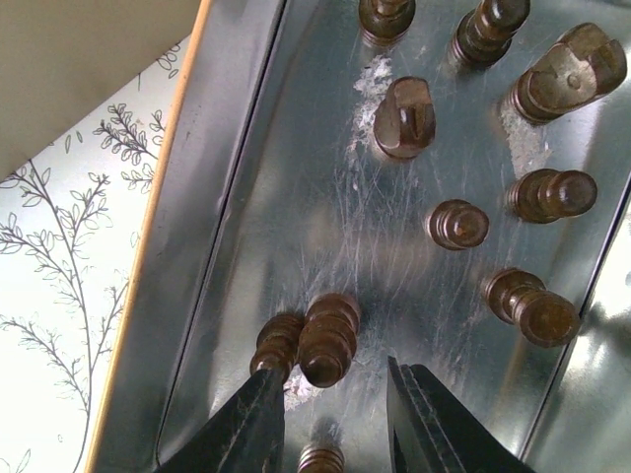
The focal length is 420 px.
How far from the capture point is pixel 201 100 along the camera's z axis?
9.4 centimetres

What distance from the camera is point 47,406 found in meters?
0.149

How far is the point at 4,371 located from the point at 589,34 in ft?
0.653

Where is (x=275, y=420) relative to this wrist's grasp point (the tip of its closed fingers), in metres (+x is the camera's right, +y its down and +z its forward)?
(-0.015, 0.004, -0.007)

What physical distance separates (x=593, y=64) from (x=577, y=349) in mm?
83

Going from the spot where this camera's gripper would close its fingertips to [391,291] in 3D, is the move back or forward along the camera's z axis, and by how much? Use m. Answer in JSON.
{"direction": "forward", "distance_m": 0.037}

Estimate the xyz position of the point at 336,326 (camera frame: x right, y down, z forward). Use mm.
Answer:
(6, 24, 115)

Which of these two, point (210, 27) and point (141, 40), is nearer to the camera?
point (210, 27)

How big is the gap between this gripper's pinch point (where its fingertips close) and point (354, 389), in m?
0.045

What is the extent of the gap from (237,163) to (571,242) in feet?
0.346

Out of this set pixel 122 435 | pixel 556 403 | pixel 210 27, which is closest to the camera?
pixel 210 27

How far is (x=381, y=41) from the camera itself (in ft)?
0.413

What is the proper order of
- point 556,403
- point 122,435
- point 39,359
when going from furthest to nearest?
point 39,359, point 556,403, point 122,435

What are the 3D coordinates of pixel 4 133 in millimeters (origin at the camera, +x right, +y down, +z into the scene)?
(-88, -29, 123)

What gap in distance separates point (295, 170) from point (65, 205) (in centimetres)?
7.7

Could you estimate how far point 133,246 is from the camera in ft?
0.463

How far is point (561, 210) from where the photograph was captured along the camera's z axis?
101 mm

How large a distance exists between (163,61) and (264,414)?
0.112m

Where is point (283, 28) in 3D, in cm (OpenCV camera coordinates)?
(-0.9, -6.3, 12.8)

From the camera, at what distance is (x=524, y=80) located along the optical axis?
0.113 m

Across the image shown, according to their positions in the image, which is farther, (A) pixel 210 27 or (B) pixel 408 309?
(B) pixel 408 309

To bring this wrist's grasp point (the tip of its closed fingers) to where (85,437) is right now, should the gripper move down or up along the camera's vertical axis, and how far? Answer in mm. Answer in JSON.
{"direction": "down", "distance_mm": 35}

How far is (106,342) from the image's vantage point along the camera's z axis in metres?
0.145

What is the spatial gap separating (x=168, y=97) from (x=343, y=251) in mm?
74

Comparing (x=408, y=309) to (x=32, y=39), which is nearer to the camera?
(x=32, y=39)

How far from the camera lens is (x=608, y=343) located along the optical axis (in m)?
0.110

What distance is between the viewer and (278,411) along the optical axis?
9.2 cm
